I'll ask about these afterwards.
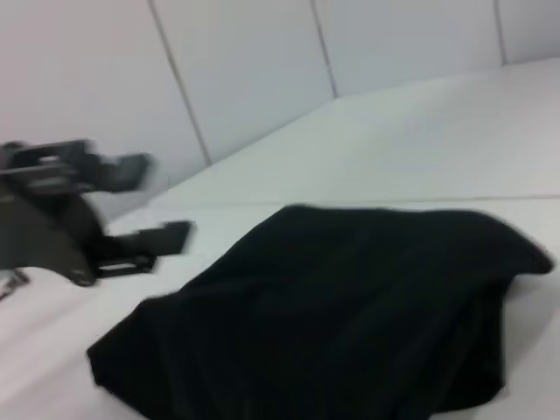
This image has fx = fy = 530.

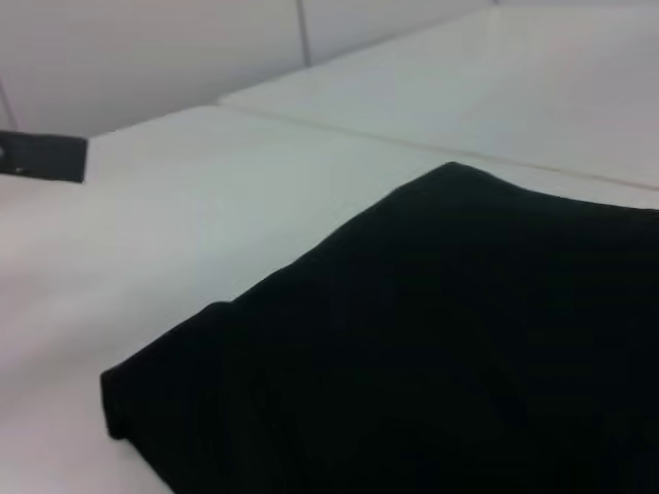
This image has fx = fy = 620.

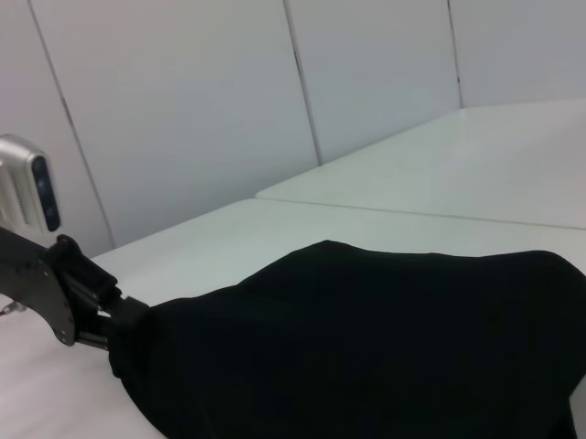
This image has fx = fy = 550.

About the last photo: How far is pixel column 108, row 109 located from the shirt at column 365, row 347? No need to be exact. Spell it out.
sixty-five centimetres
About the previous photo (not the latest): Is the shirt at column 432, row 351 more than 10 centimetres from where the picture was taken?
yes
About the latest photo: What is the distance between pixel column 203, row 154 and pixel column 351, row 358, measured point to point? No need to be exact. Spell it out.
sixty-four centimetres
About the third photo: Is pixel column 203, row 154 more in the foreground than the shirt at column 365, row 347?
no
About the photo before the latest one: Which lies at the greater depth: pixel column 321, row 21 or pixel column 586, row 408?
pixel column 321, row 21
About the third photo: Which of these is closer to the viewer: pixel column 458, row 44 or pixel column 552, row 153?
pixel column 552, row 153
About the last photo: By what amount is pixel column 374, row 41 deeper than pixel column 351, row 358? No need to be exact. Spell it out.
seventy-two centimetres
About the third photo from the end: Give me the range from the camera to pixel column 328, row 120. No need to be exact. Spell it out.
one hundred sixteen centimetres
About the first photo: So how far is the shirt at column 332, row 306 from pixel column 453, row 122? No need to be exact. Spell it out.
fifty-two centimetres
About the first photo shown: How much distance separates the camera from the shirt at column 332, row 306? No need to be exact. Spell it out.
thirty-six centimetres
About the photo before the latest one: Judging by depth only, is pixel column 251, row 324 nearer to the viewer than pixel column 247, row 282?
yes
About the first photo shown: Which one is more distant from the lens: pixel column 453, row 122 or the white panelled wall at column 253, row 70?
the white panelled wall at column 253, row 70
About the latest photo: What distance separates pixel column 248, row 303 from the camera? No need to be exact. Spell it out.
fifty centimetres
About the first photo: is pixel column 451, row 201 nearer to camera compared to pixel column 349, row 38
yes
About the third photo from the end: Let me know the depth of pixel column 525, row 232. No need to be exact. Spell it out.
forty-one centimetres
